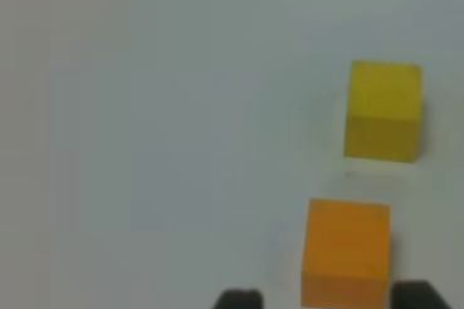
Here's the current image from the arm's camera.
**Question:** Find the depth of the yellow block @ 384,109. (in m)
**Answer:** 0.41m

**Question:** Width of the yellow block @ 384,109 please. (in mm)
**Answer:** 40mm

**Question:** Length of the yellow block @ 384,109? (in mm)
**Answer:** 56mm

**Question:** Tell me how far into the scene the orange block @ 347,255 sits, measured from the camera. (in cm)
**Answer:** 36cm

